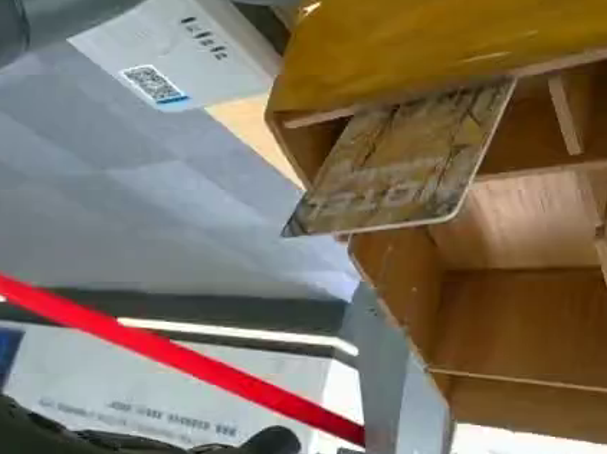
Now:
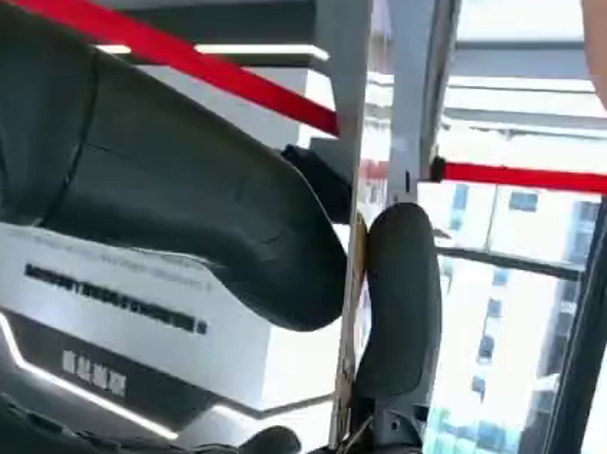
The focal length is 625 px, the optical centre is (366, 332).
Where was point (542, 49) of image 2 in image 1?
hidden
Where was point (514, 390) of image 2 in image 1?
out of view
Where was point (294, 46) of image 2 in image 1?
[316, 338]
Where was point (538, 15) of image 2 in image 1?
hidden
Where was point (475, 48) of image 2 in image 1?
hidden
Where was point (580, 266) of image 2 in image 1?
out of view
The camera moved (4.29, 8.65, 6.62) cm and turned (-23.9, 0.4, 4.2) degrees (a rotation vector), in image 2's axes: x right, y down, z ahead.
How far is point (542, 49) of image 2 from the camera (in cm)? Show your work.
In image 1: hidden, so can't triangulate
Depth by eye: about 327.0 cm
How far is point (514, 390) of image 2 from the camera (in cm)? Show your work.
In image 1: out of view, so can't triangulate
Depth by eye: about 370.6 cm
